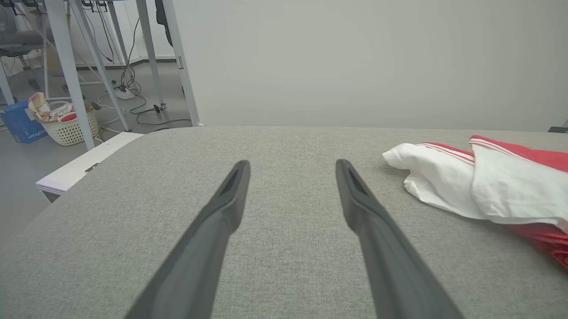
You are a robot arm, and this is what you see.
Question: Looking at this photo, what's the depth of the garment seen at (483, 186)? Answer in centimetres.
Answer: About 21.9 centimetres

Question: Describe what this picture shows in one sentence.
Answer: Two dark gripper fingers are open above a grey fabric-like surface with a red and white cloth on the right, and a basket, a blue box and cables are in the background on the left.

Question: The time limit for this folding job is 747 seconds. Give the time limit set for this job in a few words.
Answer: 747 seconds

Question: what's the real distance the basket seen at (67, 124) to the spot at pixel (290, 42)
Answer in centimetres.
Answer: About 119.0 centimetres

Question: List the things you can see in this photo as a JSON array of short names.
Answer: ["gripper fingers", "grey table surface", "red and white cloth", "basket", "blue box", "cables", "white wall or panel"]

Question: Less than 25 centimetres from the camera: is that where the spot at pixel (222, 42) is?
Answer: No

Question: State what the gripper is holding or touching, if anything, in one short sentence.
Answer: The gripper is open and isn't holding anything.

